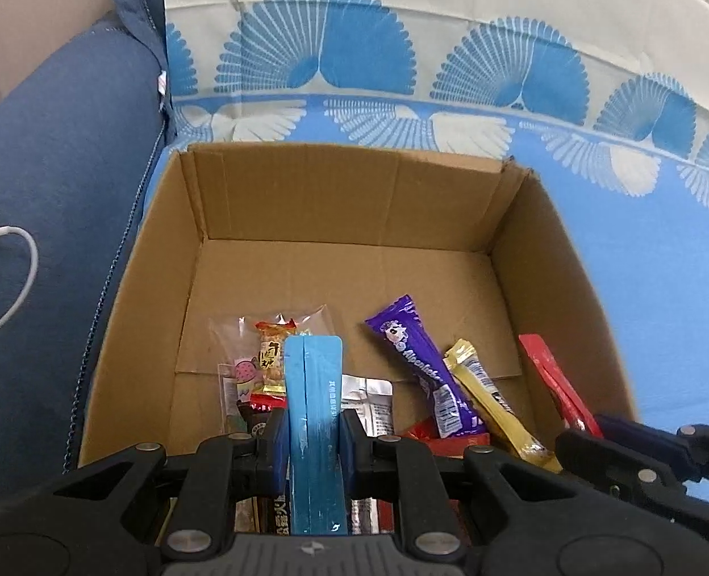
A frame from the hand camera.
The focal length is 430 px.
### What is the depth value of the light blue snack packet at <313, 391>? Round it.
Roughly 6 inches.

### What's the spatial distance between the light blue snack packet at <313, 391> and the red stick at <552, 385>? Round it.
approx 4 inches

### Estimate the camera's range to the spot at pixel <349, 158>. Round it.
Roughly 12 inches from the viewpoint.

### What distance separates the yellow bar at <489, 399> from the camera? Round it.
11 inches from the camera.

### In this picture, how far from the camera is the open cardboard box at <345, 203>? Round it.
I'd estimate 14 inches.

